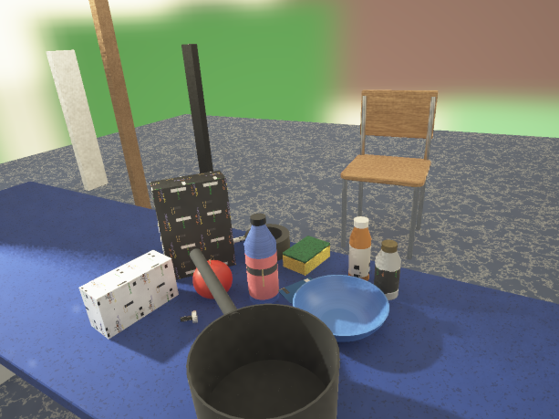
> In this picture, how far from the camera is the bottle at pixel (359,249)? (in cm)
78.4
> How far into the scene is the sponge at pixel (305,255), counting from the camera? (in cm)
86.0
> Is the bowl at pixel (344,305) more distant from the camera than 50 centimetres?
yep
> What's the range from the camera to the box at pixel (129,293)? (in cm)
71.1
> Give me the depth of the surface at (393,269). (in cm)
73.1
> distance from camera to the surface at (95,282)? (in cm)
70.8
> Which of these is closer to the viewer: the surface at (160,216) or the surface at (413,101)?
surface at (160,216)
